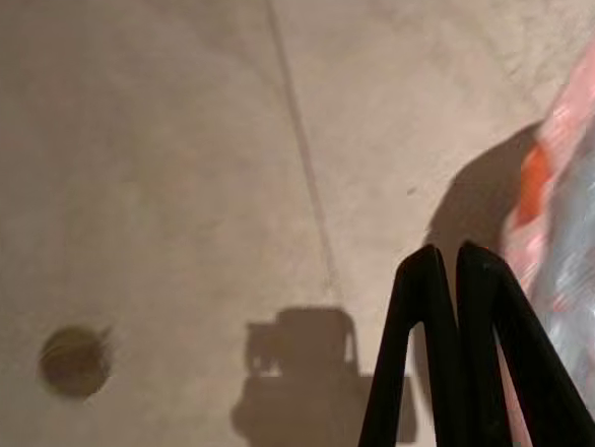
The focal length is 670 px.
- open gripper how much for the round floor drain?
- 61 mm.
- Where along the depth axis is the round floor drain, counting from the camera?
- 566 mm.
